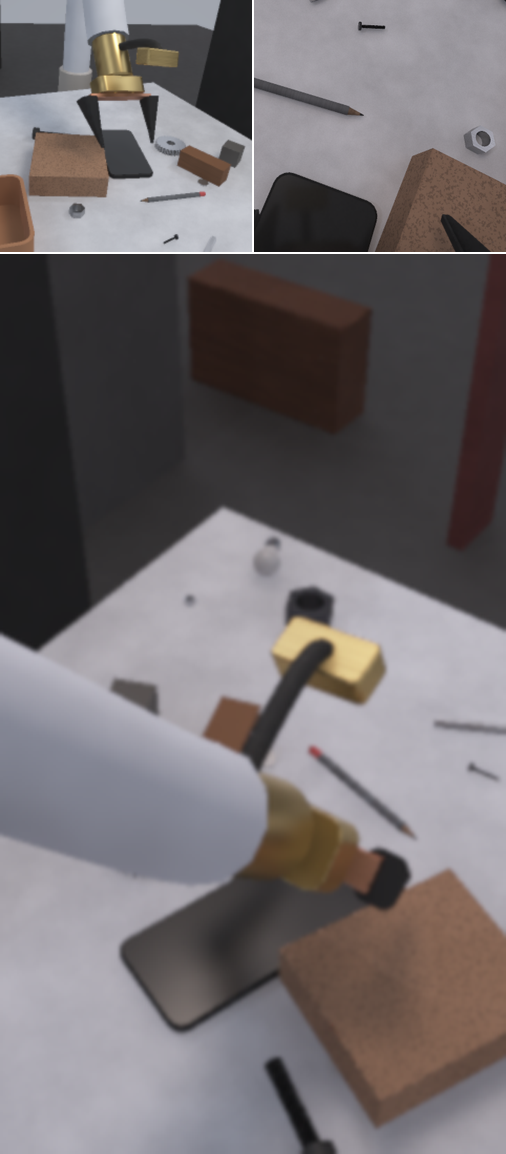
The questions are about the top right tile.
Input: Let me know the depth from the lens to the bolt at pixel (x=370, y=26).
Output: Around 222 millimetres.
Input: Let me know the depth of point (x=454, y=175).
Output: Around 169 millimetres.
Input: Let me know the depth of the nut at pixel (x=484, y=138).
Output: Around 222 millimetres.
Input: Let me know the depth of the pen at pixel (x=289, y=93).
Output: Around 183 millimetres.
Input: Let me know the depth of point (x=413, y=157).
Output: Around 198 millimetres.
